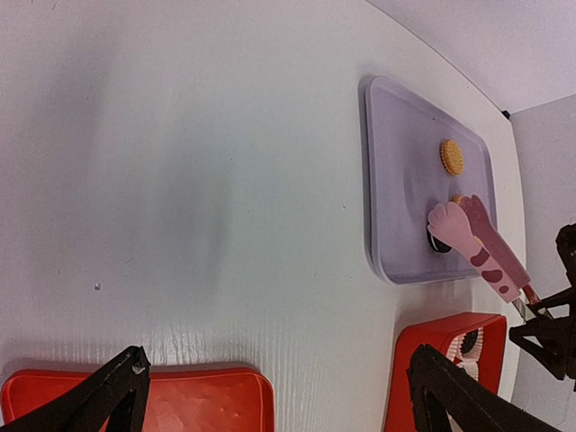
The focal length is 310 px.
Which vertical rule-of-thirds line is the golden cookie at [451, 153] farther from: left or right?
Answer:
Left.
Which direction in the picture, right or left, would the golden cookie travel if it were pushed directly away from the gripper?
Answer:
Right.
